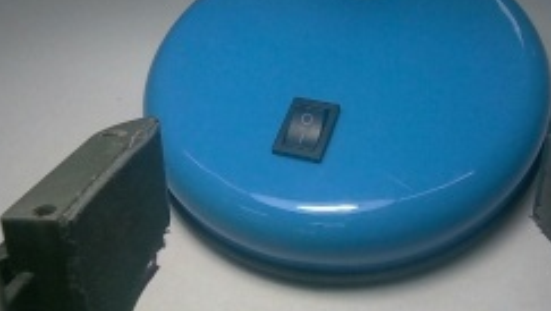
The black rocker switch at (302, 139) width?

The black rocker switch at (302, 139): about 15 millimetres.

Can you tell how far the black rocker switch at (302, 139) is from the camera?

146 millimetres from the camera.

